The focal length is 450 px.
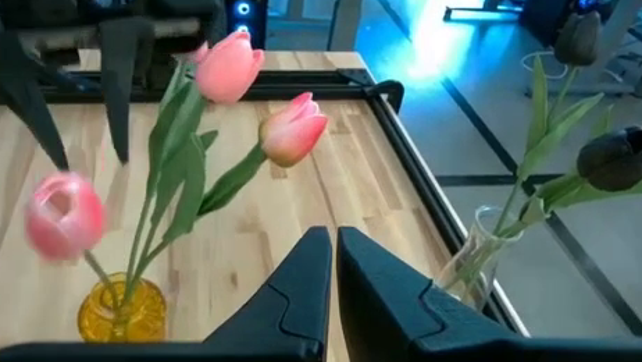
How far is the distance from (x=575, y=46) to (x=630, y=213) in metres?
2.031

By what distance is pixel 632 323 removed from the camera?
5.279 ft

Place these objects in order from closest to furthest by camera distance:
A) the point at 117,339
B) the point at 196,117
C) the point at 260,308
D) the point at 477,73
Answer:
1. the point at 260,308
2. the point at 196,117
3. the point at 117,339
4. the point at 477,73

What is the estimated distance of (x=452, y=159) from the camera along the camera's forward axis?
216.8 centimetres

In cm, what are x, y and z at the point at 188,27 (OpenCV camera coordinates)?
(-8.3, -9.6, 27.7)

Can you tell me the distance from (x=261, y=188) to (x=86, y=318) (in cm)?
30.1

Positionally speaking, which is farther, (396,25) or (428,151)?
(396,25)

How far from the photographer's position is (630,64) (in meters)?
3.128

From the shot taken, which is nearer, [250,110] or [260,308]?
[260,308]

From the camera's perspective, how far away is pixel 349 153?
71.9cm

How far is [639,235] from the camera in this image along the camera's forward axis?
1.950 m

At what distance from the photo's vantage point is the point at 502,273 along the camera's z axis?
1.700 metres

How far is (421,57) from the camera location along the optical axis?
2.952m

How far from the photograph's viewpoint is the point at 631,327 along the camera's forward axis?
1.593m

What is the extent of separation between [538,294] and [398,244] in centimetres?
129.6

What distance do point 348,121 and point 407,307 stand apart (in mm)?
728

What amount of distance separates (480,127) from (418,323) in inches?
98.59

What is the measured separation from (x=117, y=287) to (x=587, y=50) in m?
0.449

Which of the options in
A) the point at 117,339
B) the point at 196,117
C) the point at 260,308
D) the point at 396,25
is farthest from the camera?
the point at 396,25

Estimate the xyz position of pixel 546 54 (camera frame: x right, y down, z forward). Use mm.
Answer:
(1570, -878, 3197)

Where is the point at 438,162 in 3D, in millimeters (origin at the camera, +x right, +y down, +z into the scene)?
(544, -89, 2135)

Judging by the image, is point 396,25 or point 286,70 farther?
point 396,25

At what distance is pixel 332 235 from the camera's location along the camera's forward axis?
589 millimetres
